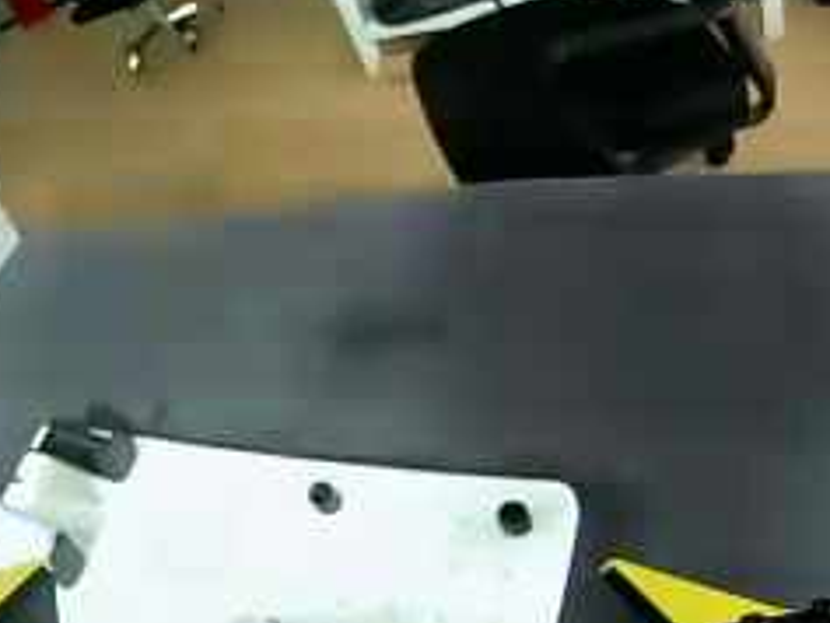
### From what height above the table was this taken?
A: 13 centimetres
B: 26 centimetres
B

